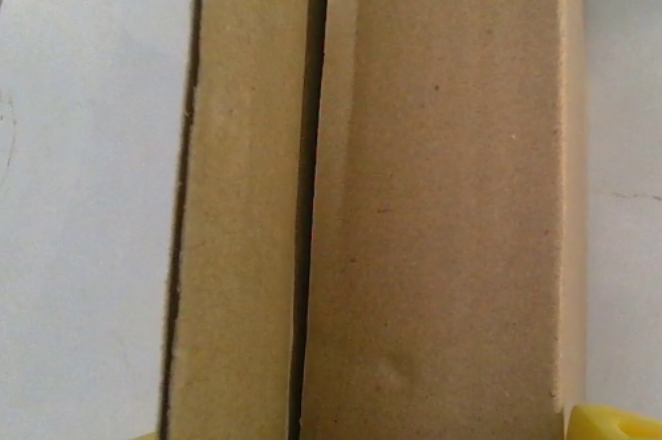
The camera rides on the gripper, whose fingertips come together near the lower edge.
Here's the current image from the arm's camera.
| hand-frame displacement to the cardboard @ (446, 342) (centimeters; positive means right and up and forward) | (0.5, 1.5, 0.6) |
